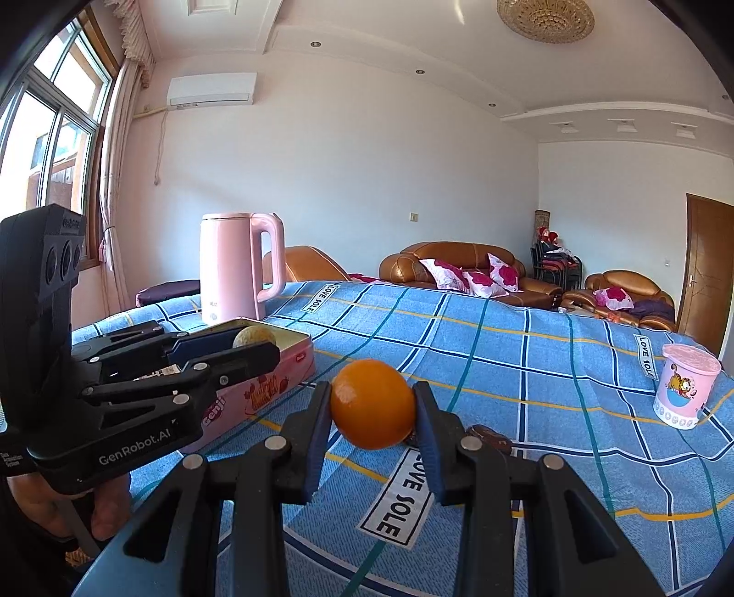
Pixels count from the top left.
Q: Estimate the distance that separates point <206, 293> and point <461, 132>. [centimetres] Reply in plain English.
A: Straight-line distance, point <206, 293> to point <461, 132>: 357.3 cm.
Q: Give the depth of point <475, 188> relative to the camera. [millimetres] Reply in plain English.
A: The depth of point <475, 188> is 3144 mm.
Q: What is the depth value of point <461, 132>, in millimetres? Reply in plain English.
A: In camera coordinates, point <461, 132> has a depth of 2844 mm.
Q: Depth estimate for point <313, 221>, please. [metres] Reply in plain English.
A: The estimated depth of point <313, 221> from the camera is 2.413 m.
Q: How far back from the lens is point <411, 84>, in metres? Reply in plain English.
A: The camera is separated from point <411, 84> by 2.393 m.
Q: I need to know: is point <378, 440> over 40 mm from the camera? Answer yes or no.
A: yes
